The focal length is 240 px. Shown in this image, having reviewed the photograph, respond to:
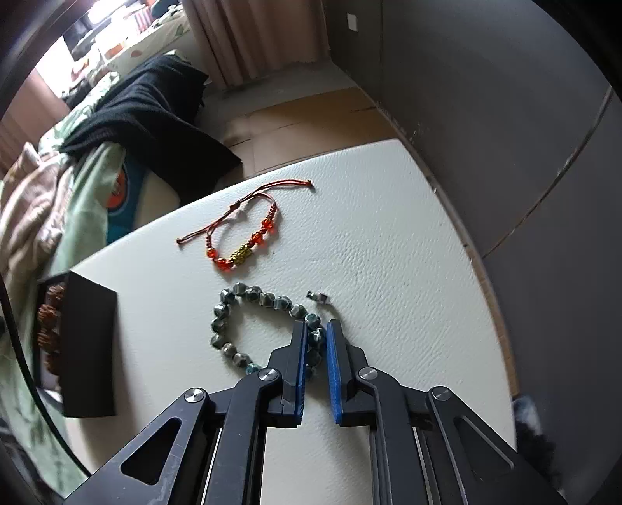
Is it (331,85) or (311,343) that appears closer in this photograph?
(311,343)

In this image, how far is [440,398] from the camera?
2.49 inches

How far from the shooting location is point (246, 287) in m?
0.141

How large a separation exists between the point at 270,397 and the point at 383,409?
37 millimetres

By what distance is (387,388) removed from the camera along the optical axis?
2.78 inches

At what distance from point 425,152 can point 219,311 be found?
776 mm

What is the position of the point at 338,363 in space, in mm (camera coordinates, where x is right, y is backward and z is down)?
(9, -86, 36)

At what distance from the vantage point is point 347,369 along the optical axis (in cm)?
8.3

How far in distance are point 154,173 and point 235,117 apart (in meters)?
0.640

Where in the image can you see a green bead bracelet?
(237, 295)

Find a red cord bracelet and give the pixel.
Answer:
[249,241]

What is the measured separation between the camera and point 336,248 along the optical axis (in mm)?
144

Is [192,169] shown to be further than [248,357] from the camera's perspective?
Yes

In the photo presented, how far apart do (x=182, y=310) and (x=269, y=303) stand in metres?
0.067

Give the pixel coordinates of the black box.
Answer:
(88, 342)

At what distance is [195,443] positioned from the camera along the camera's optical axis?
0.048 metres

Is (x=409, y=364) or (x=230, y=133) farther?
(x=230, y=133)

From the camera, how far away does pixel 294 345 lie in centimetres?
9.7

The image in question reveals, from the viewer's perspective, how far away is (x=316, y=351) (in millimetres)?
119

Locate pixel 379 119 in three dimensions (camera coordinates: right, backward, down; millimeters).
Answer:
(258, -798, -589)
